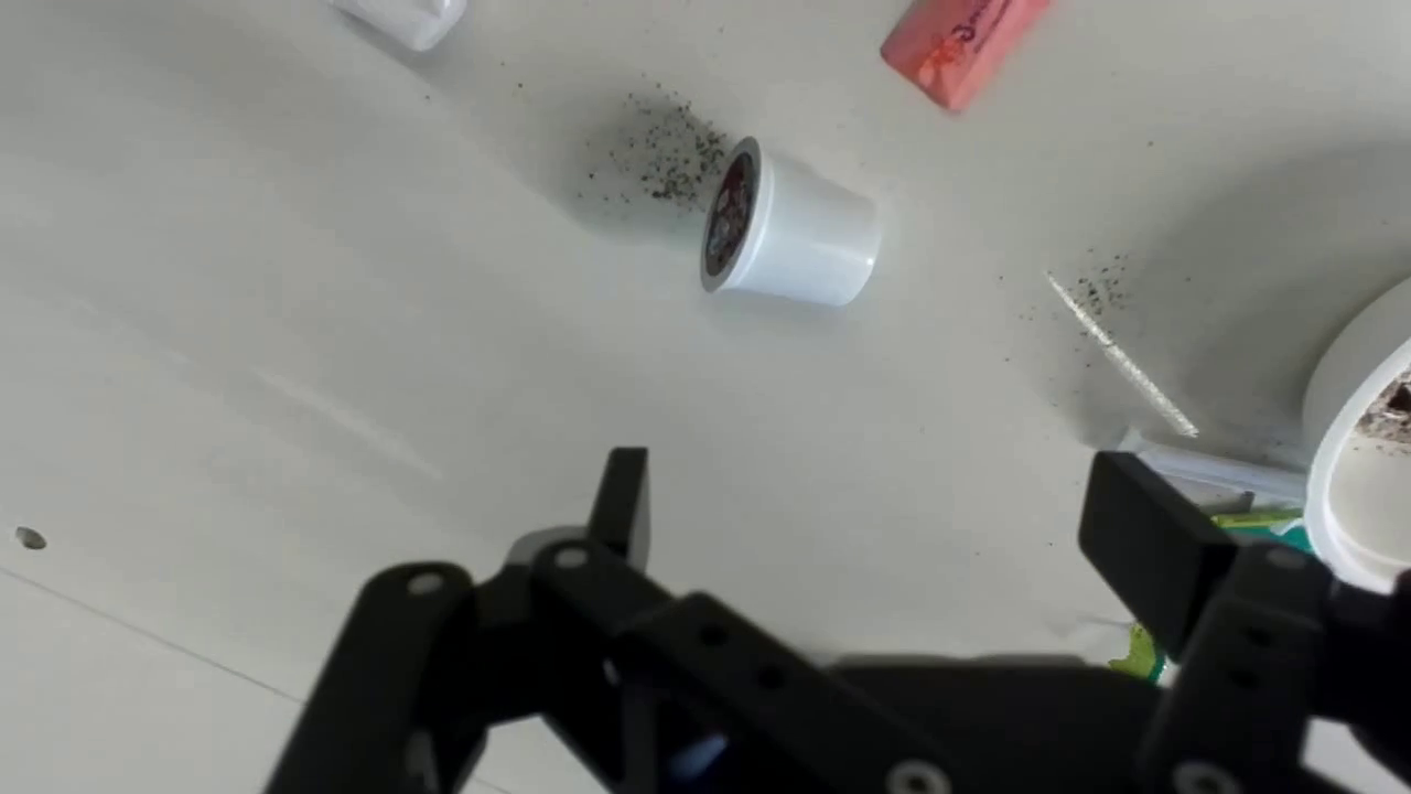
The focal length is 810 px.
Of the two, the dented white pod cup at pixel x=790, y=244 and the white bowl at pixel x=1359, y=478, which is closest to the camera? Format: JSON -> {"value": "dented white pod cup"}
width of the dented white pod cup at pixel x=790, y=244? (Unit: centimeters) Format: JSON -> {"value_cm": 4}
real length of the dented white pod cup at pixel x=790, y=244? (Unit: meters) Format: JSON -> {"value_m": 0.06}
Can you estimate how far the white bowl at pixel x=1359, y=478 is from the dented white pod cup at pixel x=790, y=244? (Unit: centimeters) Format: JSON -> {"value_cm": 27}
